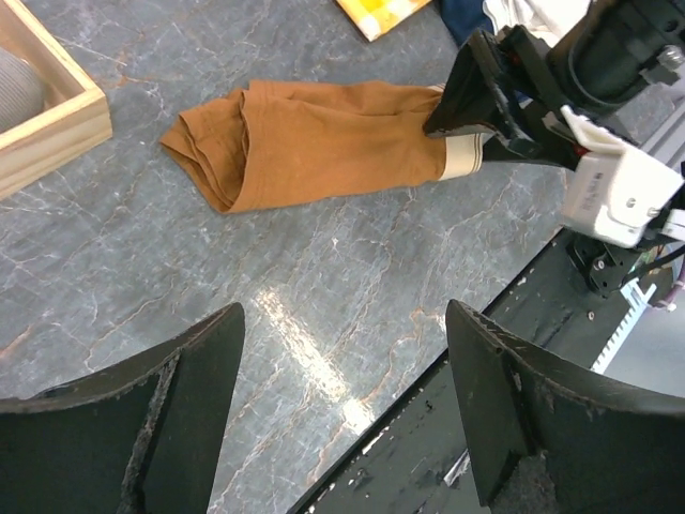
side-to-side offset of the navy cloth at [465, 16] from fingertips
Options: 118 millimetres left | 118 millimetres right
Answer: 118 millimetres right
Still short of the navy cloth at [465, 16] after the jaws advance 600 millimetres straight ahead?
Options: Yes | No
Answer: No
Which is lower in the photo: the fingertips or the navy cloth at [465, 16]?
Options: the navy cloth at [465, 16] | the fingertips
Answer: the fingertips
